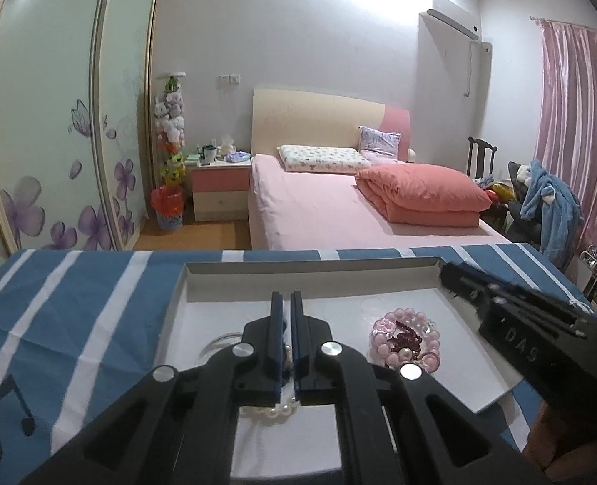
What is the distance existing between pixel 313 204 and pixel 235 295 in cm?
107.0

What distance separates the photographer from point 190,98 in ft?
5.596

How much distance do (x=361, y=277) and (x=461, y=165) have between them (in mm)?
3131

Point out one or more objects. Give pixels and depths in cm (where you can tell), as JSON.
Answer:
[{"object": "folded coral quilt", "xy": [424, 195], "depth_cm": 112.3}, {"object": "shallow white tray", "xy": [220, 269], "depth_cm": 26.3}, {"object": "blue-and-white striped cloth", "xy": [58, 311]}, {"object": "white pearl strand", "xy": [274, 411]}, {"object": "pink-sheeted bed", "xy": [320, 211], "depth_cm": 122.8}]

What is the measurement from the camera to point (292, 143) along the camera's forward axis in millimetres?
2026

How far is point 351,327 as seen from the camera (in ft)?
0.804

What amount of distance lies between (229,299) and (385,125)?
91.65 inches

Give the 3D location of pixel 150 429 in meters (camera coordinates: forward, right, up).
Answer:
(0.040, -0.033, -0.044)

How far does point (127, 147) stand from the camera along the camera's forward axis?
1373mm

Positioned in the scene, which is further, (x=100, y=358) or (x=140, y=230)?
(x=140, y=230)

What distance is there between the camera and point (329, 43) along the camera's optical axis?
1.698 meters

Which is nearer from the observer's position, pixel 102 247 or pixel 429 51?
pixel 102 247

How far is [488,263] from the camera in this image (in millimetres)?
376

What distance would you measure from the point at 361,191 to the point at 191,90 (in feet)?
5.098

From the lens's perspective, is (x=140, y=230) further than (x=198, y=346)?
Yes

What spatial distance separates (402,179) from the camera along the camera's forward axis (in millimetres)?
1166

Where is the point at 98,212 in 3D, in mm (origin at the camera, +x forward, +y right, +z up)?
(1093, -1104, 161)

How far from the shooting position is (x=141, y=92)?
4.774ft
